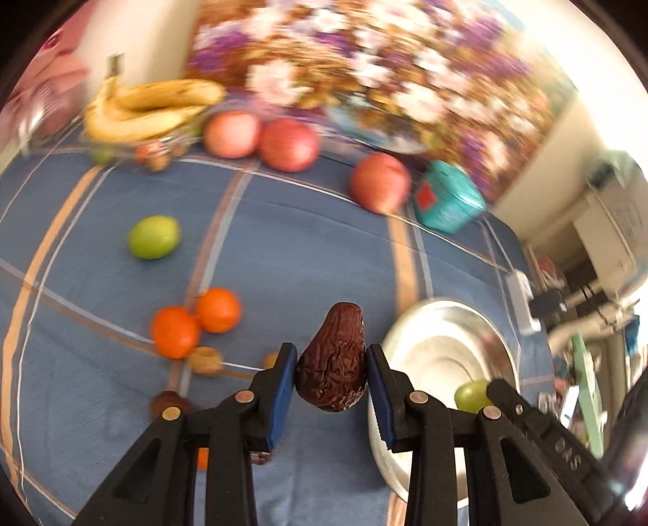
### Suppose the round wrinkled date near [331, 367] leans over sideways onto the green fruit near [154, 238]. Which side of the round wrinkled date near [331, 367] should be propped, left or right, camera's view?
left

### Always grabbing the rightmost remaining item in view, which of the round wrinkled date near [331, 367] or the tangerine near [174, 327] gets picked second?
the tangerine

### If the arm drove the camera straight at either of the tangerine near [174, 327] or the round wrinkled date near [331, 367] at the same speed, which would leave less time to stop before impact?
the round wrinkled date

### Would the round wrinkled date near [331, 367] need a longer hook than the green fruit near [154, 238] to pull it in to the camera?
no

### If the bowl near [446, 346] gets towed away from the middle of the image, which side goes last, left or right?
left

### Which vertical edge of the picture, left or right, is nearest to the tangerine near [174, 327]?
left

